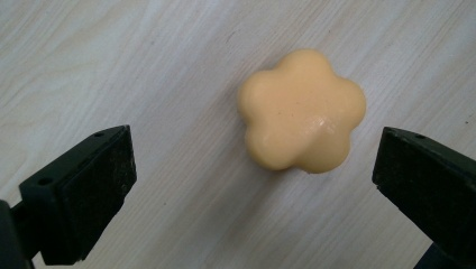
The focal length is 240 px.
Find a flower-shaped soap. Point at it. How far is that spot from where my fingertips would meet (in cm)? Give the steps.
Where the fingertips would meet: at (259, 138), depth ≈ 11.2 cm
Flower-shaped soap: at (301, 104), depth ≈ 11.7 cm
Ahead = object depth - fingertip depth = 11.7 - 11.2 = 0.5 cm
Right of the fingertips ≈ 2.0 cm
Down from the fingertips ≈ -1.6 cm
Total distance = √(ahead² + right² + down²) = √(0.5² + 2.0² + (-1.6)²) = 2.6 cm
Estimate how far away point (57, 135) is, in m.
0.148
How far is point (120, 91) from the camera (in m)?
0.149
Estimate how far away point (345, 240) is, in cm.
15.0
